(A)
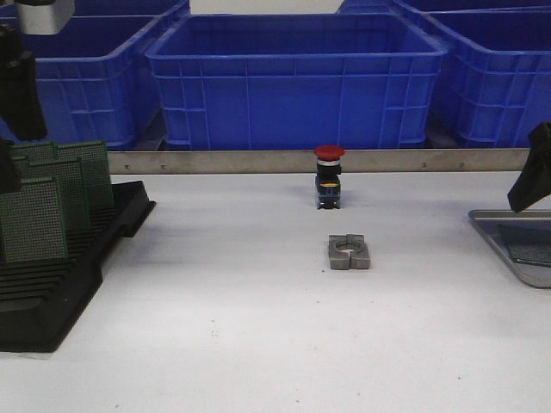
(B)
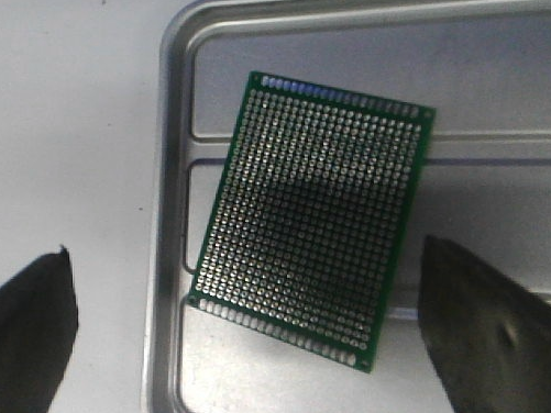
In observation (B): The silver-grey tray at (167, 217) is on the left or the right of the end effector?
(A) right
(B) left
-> (B)
